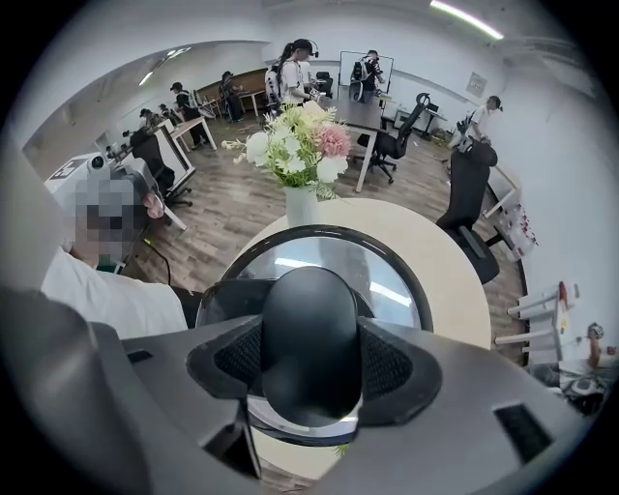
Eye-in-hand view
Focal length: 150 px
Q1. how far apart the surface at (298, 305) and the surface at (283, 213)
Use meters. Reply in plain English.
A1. Close to 1.54 m.

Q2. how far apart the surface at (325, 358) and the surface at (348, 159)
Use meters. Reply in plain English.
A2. Close to 2.55 m.

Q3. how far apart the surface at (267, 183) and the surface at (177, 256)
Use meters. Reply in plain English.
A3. Close to 1.42 m.

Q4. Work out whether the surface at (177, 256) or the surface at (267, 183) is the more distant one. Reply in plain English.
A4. the surface at (267, 183)

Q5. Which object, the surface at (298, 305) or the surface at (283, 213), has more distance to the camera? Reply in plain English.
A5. The surface at (283, 213) lies farther out.

